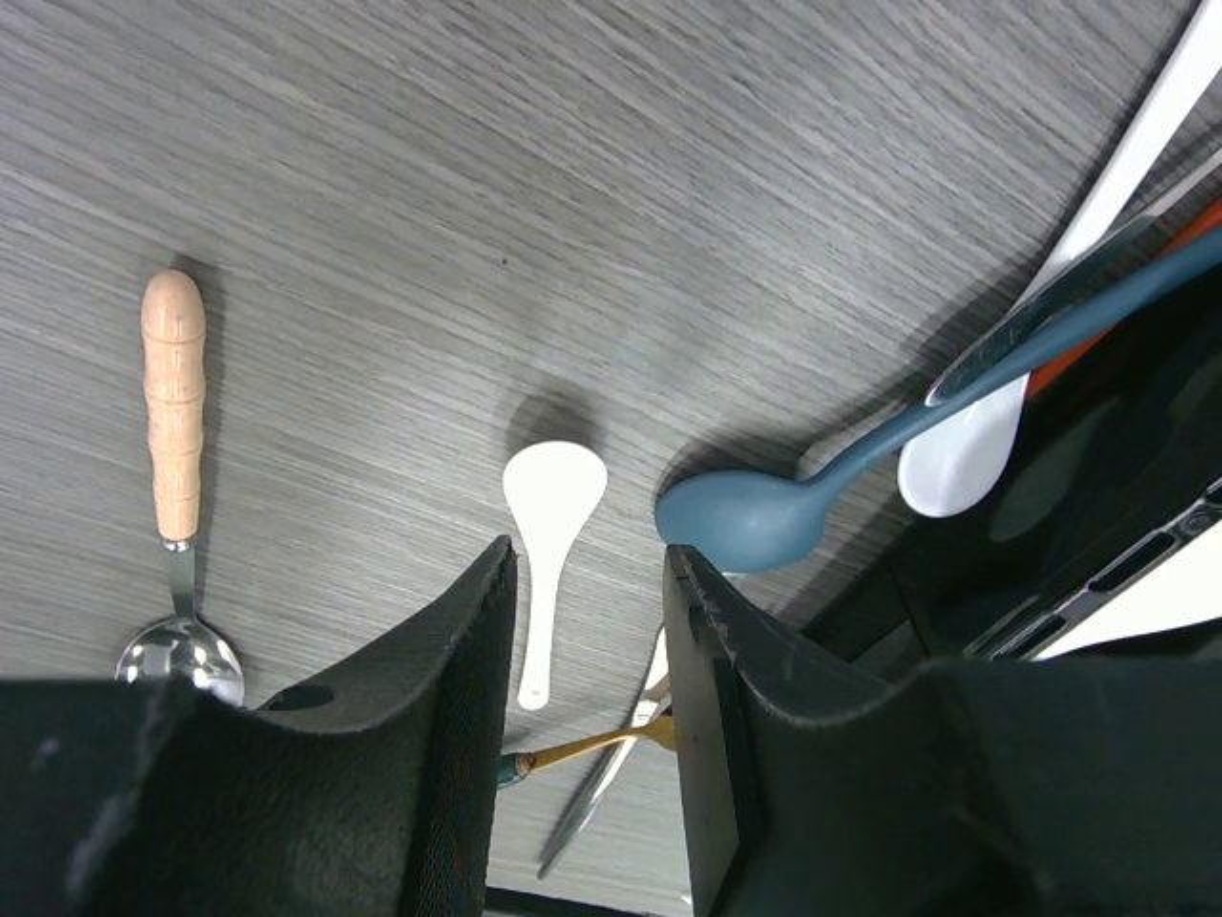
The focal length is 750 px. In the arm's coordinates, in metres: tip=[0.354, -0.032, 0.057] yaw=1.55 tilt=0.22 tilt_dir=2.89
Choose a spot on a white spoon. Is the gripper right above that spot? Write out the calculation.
White spoon: pixel (554, 482)
Where the gripper would land: (589, 454)
Gap right in the image ≈ -0.008 m
Gap up in the image ≈ -0.010 m
Image right, in the arm's axes = (cos(yaw), sin(yaw)) = (cos(1.55), sin(1.55)) = (0.021, 1.000)
Image up, in the arm's axes = (-sin(yaw), cos(yaw)) = (-1.000, 0.021)
Move = gap right × image right + gap up × image up = -0.008 × (0.021, 1.000) + (-0.010) × (-1.000, 0.021) = (0.010, -0.008) m
New position = tip + move = (0.354, -0.032) + (0.010, -0.008) = (0.364, -0.040) m
Length of the move = √(0.010² + (-0.008)²) = 0.013 m
Lined up (within 0.02 m)? 0.013 < 0.02, so yes
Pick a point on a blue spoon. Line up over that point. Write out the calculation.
Blue spoon: pixel (753, 520)
Where the gripper would land: (589, 454)
Gap right in the image ≈ 0.040 m
Gap up in the image ≈ -0.020 m
Image right, in the arm's axes = (cos(yaw), sin(yaw)) = (cos(1.55), sin(1.55)) = (0.021, 1.000)
Image up, in the arm's axes = (-sin(yaw), cos(yaw)) = (-1.000, 0.021)
Move = gap right × image right + gap up × image up = 0.040 × (0.021, 1.000) + (-0.020) × (-1.000, 0.021) = (0.021, 0.040) m
New position = tip + move = (0.354, -0.032) + (0.021, 0.040) = (0.375, 0.008) m
Length of the move = √(0.021² + 0.040²) = 0.045 m
Already lined up (within 0.02 m)? 0.045 ≥ 0.02, so no
